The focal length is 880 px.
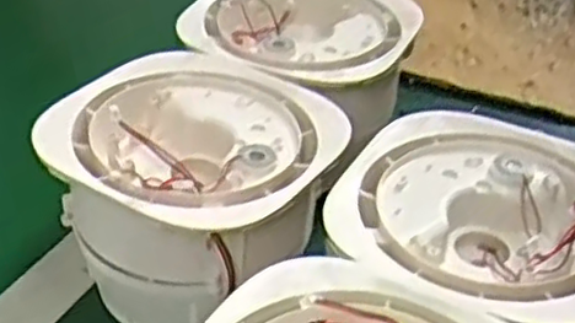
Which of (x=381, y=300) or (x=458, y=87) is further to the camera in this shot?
(x=458, y=87)

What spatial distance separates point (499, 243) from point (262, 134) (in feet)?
0.439

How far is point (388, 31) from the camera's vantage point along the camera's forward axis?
0.572 m

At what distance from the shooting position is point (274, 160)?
0.439m

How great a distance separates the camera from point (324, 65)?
1.748 ft

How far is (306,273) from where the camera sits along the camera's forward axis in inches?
14.56

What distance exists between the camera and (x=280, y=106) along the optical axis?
48.6 cm

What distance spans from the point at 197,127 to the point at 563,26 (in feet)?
1.580

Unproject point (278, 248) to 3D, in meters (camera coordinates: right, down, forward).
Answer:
(-0.005, 0.044, 0.440)

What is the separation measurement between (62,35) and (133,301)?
4.678 ft

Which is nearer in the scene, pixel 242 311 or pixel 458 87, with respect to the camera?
pixel 242 311

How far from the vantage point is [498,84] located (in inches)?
28.50

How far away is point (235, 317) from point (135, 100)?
17.7 centimetres

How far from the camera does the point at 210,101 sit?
19.16 inches

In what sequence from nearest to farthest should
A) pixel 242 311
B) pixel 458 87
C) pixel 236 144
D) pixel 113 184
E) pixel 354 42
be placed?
pixel 242 311 < pixel 113 184 < pixel 236 144 < pixel 354 42 < pixel 458 87

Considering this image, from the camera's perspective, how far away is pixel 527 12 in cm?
85.0

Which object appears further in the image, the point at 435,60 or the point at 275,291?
the point at 435,60

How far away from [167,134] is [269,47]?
0.312 ft

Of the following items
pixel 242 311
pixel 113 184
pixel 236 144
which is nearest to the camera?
pixel 242 311

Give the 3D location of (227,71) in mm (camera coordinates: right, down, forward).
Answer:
(-35, -52, 512)

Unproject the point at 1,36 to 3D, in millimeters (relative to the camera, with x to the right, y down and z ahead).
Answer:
(-586, -257, 1821)

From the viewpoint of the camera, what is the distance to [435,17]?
0.816 meters

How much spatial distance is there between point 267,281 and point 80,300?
15.7 centimetres
